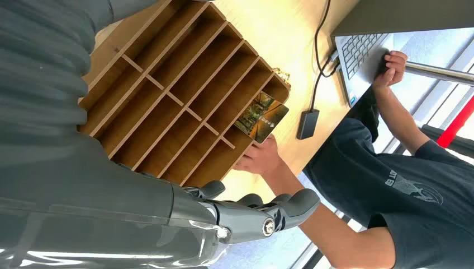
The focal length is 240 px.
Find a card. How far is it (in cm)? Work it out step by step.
Position in the image: (260, 117)
Edges: (247, 134), (275, 99)
Apparent span = sqrt((275 - 247)^2 + (134 - 99)^2) = 45 px
True span ≈ 5.6 cm
Depth = focal length * true span / apparent span = 240 * 5.6 / 45 = 29.9 cm
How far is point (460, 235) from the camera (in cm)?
49.3
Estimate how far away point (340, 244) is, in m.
0.463
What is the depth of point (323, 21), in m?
0.465
